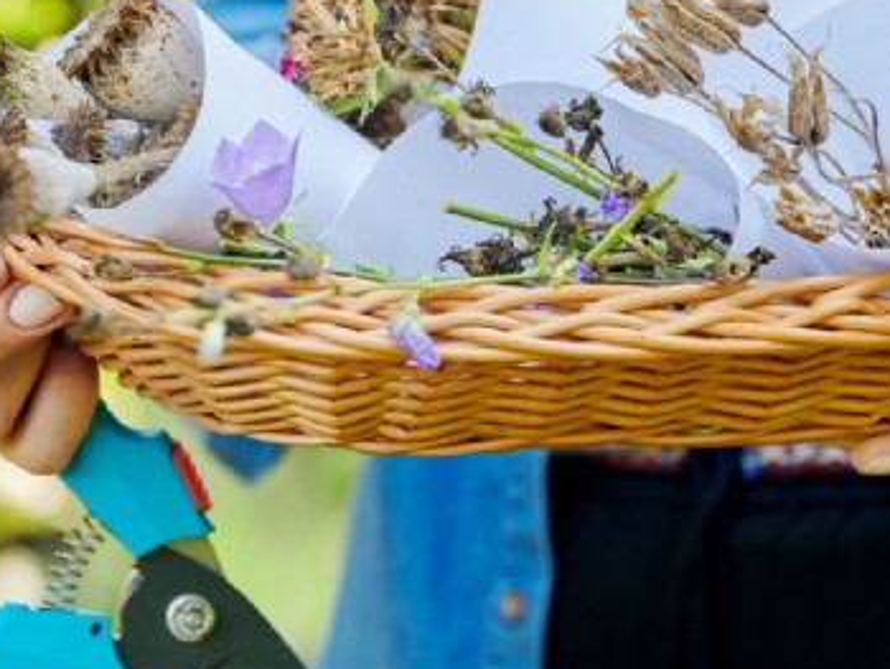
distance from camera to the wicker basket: 96.8 cm
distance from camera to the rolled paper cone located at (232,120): 103.0 cm
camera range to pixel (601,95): 103.4 cm
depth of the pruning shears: 109.1 cm
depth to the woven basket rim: 97.6 cm
